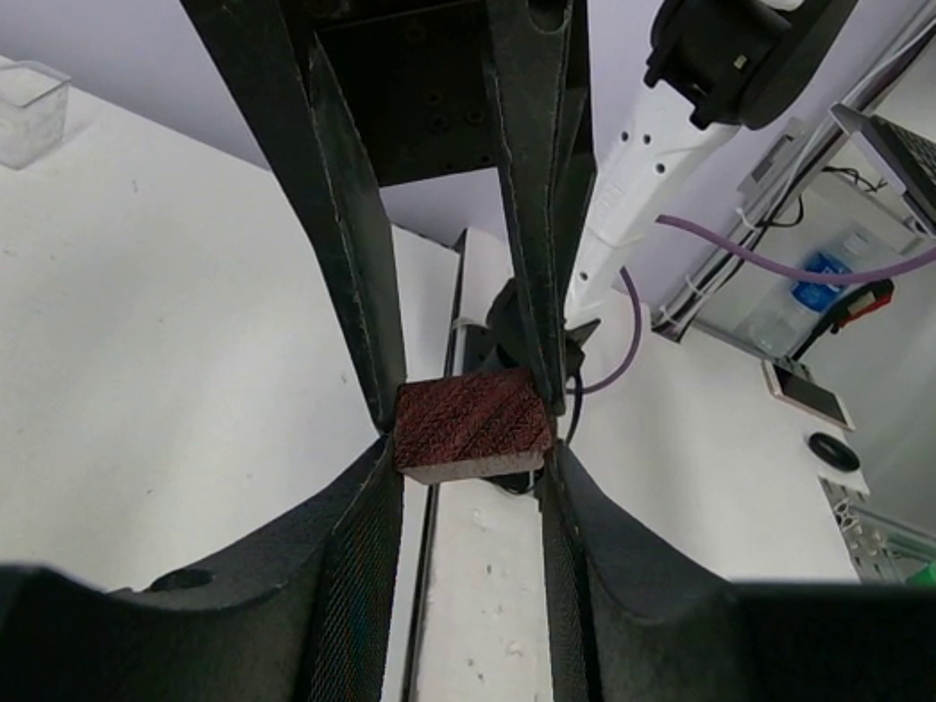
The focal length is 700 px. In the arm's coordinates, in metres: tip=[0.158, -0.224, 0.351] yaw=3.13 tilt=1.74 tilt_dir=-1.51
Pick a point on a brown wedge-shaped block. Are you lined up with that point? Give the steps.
Brown wedge-shaped block: pixel (471, 427)
Going straight down, the gripper lands at: (470, 447)
Error right in the image ≈ -0.004 m
Error up in the image ≈ -0.007 m, ignoring height (the point only appears above the landing spot because of the viewpoint)
Image right, in the arm's axes = (cos(yaw), sin(yaw)) = (cos(3.13), sin(3.13)) = (-1.000, 0.012)
Image up, in the arm's axes = (-sin(yaw), cos(yaw)) = (-0.012, -1.000)
Move = error right × image right + error up × image up = -0.004 × (-1.000, 0.012) + (-0.007) × (-0.012, -1.000) = (0.004, 0.007) m
New position = tip + move = (0.158, -0.224) + (0.004, 0.007) = (0.162, -0.217) m
Length of the move = √(0.004² + 0.007²) = 0.008 m
Lined up (within 0.02 m)? 0.008 < 0.02, so yes
